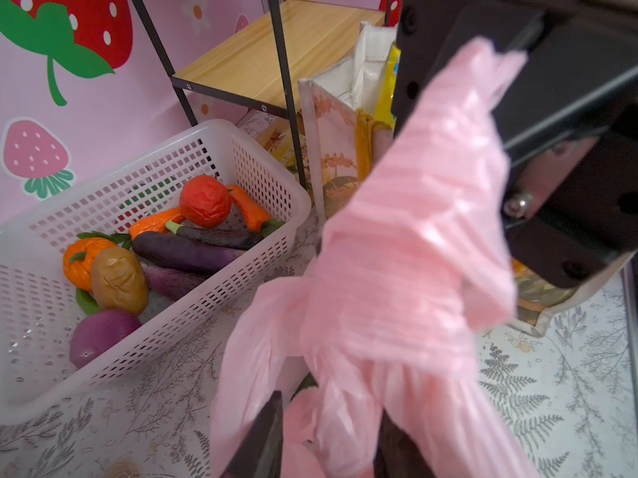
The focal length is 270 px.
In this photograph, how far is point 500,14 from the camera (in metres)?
0.069

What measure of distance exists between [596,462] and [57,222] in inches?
27.13

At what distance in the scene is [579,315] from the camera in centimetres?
32.2

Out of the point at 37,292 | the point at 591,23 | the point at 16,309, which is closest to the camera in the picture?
the point at 591,23

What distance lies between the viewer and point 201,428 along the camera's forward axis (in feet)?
0.978

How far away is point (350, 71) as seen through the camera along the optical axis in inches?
10.81

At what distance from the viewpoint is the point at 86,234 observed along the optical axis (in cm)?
39.8

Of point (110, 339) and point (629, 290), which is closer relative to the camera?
point (110, 339)

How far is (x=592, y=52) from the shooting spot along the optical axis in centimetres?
5.8

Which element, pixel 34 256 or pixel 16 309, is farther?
pixel 34 256

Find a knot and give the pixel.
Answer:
(409,248)

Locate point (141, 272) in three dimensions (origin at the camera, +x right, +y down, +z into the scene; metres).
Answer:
(-0.234, 0.042, 0.362)

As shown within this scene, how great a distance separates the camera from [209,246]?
1.224 ft

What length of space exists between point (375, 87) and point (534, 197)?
298 mm

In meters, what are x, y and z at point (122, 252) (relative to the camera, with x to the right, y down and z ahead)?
(-0.250, 0.017, 0.351)

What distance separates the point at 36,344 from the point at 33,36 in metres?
0.339

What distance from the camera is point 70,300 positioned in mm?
383

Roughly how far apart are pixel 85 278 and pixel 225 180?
0.791ft
